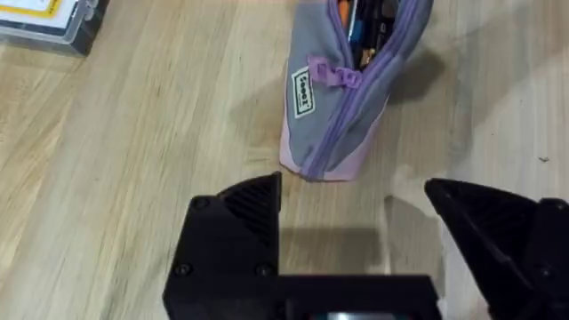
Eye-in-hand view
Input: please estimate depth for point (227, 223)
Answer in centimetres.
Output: 14.9cm
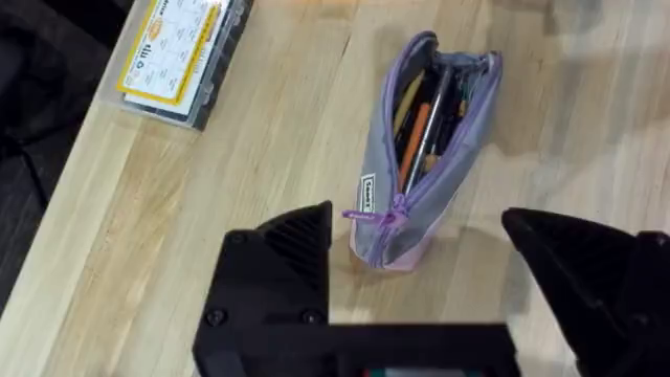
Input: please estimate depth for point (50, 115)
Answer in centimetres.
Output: 153.6cm
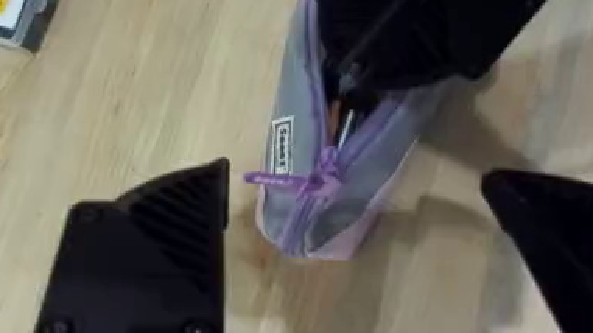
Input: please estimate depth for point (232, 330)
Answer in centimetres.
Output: 39.5cm
